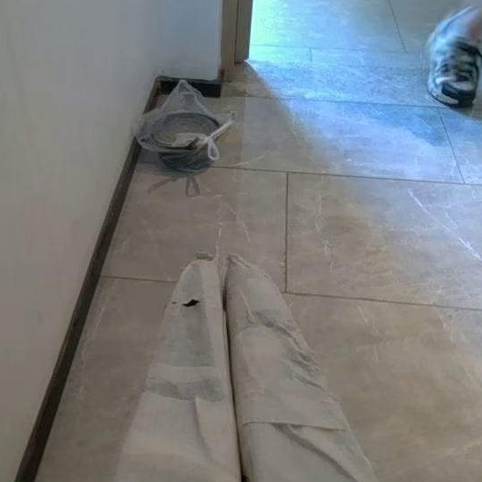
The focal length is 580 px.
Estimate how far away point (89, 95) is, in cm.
100.2
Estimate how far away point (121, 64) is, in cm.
119.7
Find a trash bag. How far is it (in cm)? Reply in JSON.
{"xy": [179, 130], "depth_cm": 132.9}
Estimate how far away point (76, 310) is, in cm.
102.7
